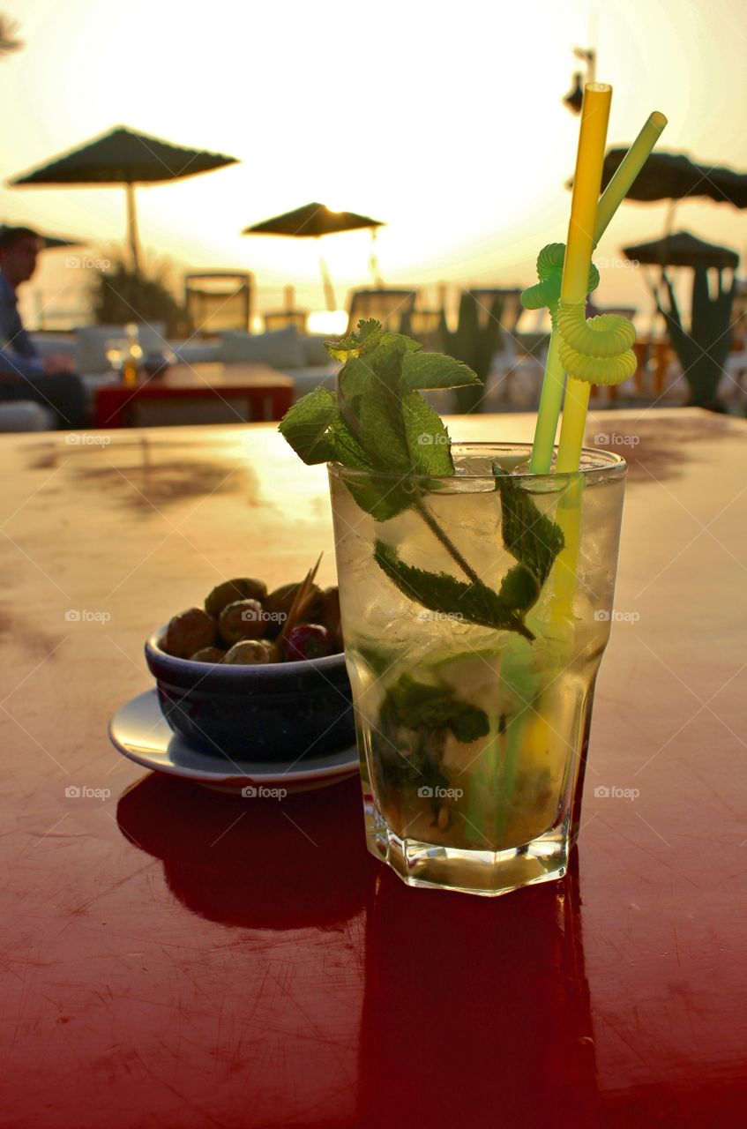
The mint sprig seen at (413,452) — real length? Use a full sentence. Physically, the mint sprig seen at (413,452) is about 10.6 centimetres in length.
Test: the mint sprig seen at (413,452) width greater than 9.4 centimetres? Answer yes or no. No.
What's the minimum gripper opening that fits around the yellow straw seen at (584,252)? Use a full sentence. The width across the yellow straw seen at (584,252) works out to 0.7 centimetres.
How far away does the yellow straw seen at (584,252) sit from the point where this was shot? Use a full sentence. The z-distance from the camera to the yellow straw seen at (584,252) is 42.8 centimetres.
